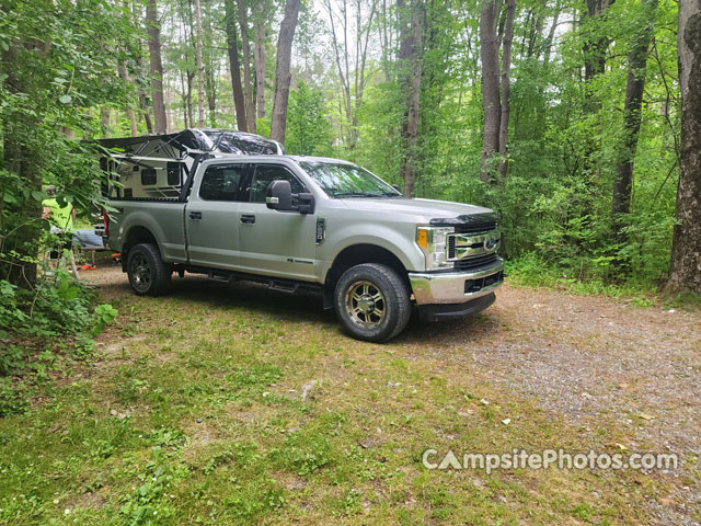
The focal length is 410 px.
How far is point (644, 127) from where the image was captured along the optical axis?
744 cm

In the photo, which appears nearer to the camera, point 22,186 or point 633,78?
point 22,186

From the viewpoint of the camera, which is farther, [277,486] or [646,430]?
[646,430]

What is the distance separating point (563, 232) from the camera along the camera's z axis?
25.1 ft

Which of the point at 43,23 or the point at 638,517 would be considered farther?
the point at 43,23

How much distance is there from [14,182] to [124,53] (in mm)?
2129

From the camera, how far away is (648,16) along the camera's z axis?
21.5 ft

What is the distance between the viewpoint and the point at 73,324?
420cm

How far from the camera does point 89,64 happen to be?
3.70 metres

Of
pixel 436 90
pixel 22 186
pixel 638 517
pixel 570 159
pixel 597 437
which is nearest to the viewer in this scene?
pixel 638 517

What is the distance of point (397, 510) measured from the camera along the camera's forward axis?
2.12 m

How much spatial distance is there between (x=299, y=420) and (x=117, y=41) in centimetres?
443

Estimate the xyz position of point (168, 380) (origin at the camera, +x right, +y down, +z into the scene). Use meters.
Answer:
(-1.57, 1.02, 3.51)

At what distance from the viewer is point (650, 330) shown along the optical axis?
4.91 metres

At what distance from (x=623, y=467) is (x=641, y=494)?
0.24 meters

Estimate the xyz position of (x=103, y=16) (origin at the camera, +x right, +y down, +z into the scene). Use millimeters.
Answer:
(-2468, -2457, 4070)

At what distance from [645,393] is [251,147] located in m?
7.12

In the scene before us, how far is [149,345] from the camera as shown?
4383mm

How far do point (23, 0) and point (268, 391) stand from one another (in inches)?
150

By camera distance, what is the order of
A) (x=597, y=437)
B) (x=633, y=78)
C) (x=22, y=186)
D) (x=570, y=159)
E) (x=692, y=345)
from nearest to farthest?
1. (x=597, y=437)
2. (x=22, y=186)
3. (x=692, y=345)
4. (x=633, y=78)
5. (x=570, y=159)

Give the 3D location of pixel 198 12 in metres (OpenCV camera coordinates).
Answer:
(-5.28, -8.71, 14.17)

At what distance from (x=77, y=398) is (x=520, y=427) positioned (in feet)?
11.0

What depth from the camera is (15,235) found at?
3.74 m
